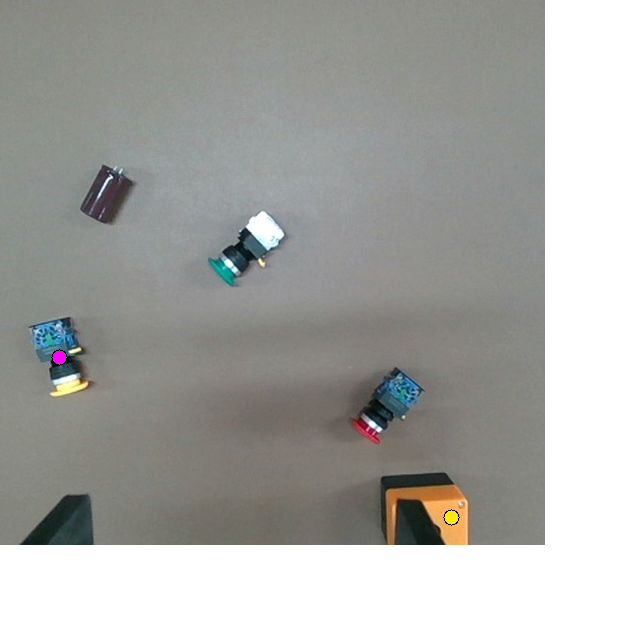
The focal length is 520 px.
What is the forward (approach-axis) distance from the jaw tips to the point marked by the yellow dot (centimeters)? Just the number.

34.1

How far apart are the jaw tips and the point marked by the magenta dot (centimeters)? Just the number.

42.5

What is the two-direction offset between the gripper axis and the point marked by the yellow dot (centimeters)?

right: 18.7, then down: 18.1

